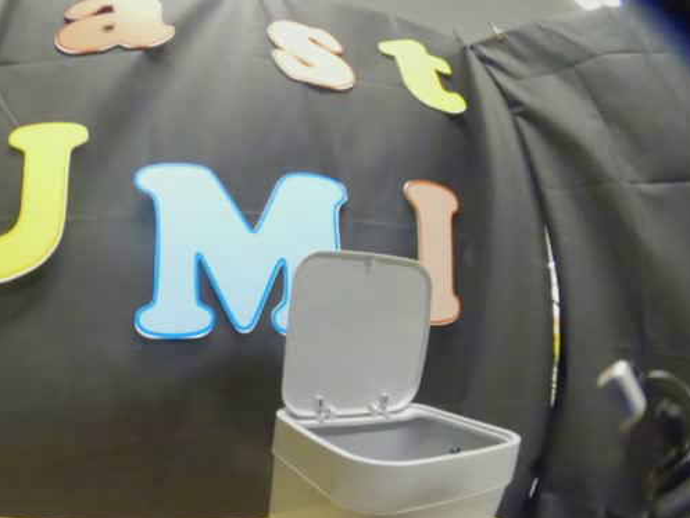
Need the farther of the point at (86,265) and the point at (299,238) from the camera.
Answer: the point at (299,238)
Report the depth value at the point at (411,475). [centimetres]
Answer: 33.1 centimeters
The point at (453,161) vs the point at (356,229): how much deeper into the scene is the first, in centimetres?
Answer: 19.2 centimeters
